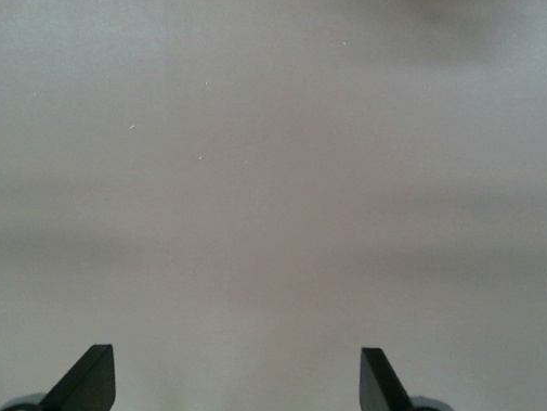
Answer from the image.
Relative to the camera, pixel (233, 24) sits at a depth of 49.8 cm.
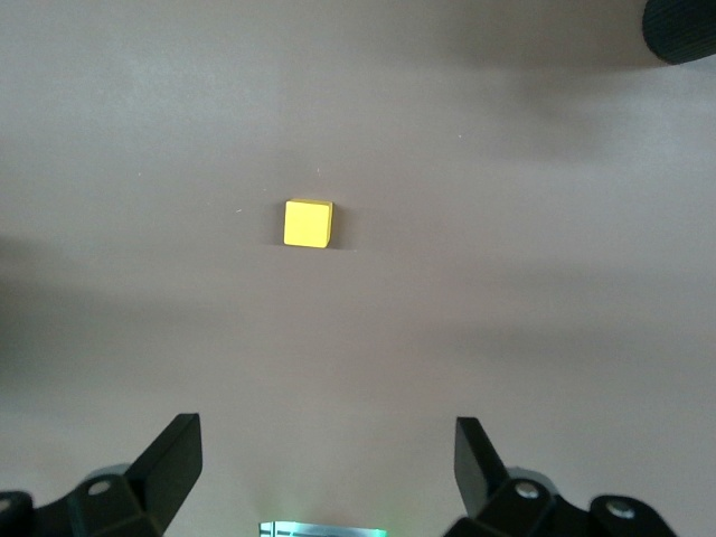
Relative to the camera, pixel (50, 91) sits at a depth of 51.4 cm.
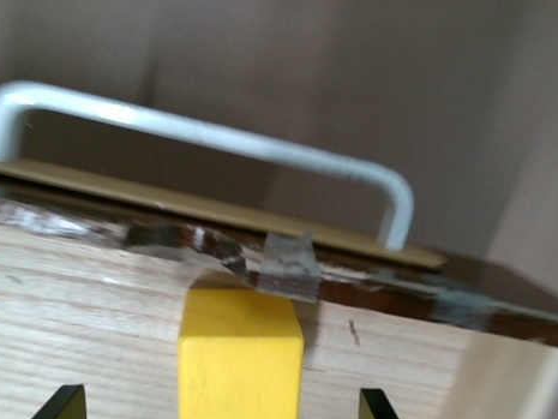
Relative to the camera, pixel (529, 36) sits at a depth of 30.9 cm.
